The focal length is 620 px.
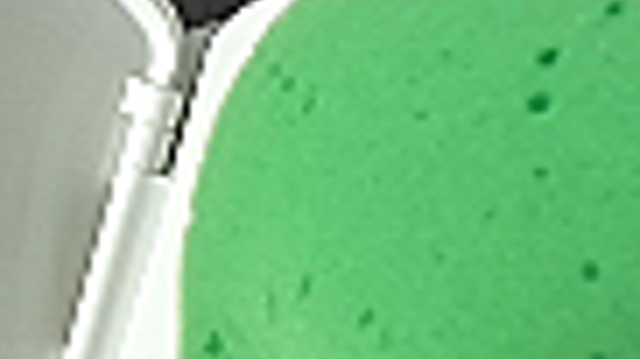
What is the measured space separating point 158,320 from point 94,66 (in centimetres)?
12.8

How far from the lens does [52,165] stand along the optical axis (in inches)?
11.82

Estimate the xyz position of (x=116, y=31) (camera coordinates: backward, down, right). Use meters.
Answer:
(-0.303, -0.072, -0.100)

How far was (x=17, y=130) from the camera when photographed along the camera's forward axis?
0.288m

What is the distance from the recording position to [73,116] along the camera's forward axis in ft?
0.986

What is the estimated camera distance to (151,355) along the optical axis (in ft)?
0.987

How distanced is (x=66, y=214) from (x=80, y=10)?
10.0 cm

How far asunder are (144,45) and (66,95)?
0.045 metres

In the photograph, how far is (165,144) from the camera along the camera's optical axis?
1.014ft

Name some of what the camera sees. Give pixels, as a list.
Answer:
- sponge [523, 221]

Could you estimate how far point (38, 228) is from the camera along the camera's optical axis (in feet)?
0.992

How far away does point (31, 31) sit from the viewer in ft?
0.929

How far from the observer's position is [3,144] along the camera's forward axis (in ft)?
0.938

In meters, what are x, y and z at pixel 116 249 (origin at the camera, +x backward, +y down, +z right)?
(-0.309, 0.036, -0.104)
